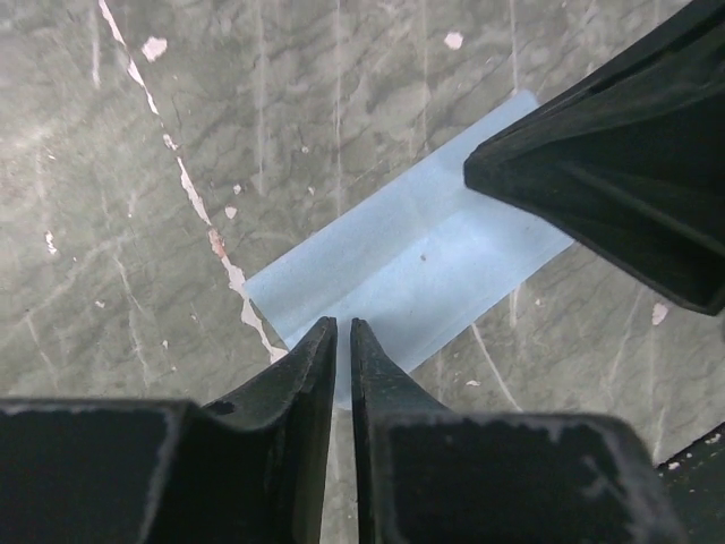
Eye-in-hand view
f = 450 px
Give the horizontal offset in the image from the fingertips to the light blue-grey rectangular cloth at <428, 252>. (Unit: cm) right by 2.5
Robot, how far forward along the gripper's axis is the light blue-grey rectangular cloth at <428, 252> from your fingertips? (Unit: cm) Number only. 4.2
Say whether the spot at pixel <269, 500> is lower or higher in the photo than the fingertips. lower
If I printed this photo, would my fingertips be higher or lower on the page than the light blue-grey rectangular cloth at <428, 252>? lower
